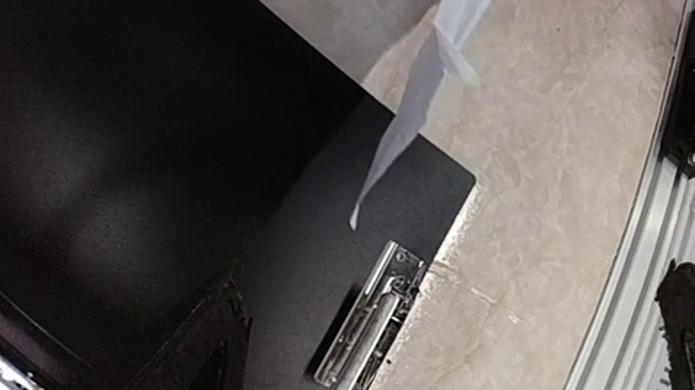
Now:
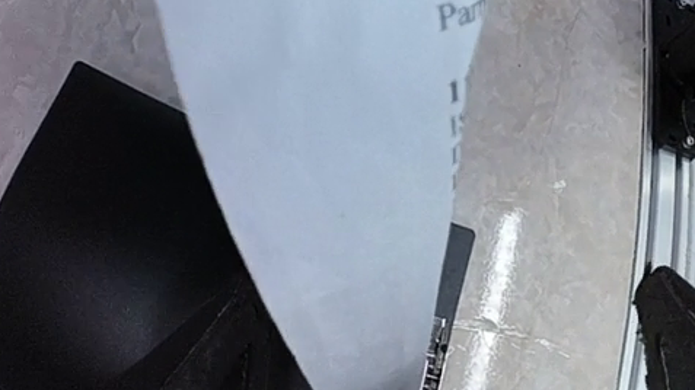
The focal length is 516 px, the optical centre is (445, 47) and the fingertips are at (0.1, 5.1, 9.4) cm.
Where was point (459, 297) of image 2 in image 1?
[442, 242]
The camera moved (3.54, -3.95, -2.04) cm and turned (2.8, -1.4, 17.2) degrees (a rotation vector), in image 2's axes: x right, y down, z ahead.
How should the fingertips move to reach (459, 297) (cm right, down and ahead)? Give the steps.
Same point in image 1: (442, 242)
Lens distortion: large, but it has little effect on this depth
Corrected for the turn = (442, 242) rotated by (-2.8, 1.4, -17.2) degrees = (517, 261)
Shift in x = 517 − 459 = 58 px
Pixels from centre = 517 − 445 = 72 px
Depth = (focal length × move right − pixels from centre × move ahead) ÷ shift = (516 × 3.54 − 72 × (-2.04)) ÷ 58 = (1826.64 − (-146.88)) ÷ 58 = 1973.52 ÷ 58 = 34.0 cm
Right of the camera ≈ 1.0 cm
Down from the camera ≈ 17.9 cm
From the fingertips = (right, down, depth) − fingertips = (1.0, 17.9, 34.0) − (0.1, 5.1, 9.4) = (0.9, 12.8, 24.6) cm
If I closed now, would that point be between the fingertips? no
